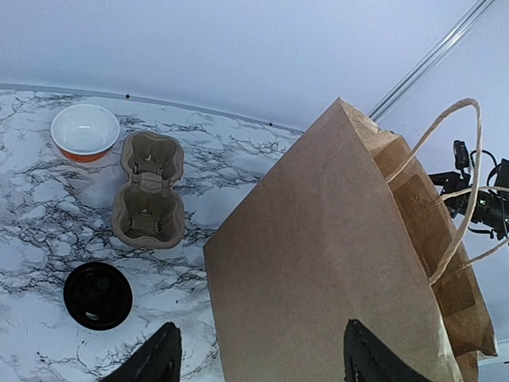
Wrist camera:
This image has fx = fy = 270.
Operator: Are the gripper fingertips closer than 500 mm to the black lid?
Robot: yes
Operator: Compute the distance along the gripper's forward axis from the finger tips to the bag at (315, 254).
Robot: ~107 mm
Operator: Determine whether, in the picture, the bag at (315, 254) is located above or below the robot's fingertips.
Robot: above
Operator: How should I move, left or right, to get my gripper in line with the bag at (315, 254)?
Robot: right
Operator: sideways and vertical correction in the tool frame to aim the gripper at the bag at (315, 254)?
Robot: right: 43 mm; down: 41 mm
